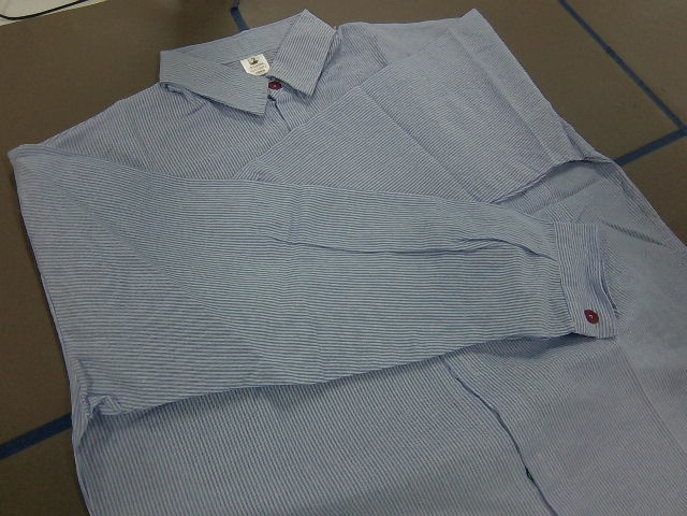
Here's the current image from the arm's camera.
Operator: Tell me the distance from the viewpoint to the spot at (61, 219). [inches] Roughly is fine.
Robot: About 16 in.
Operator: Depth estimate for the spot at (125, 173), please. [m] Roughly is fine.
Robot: Maybe 0.44 m.
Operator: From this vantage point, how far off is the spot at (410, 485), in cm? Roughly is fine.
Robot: Its depth is about 35 cm.
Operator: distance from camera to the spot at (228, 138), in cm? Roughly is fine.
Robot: 47 cm from the camera.
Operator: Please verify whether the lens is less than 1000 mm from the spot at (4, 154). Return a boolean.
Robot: True
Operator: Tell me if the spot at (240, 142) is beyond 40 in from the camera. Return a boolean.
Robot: False
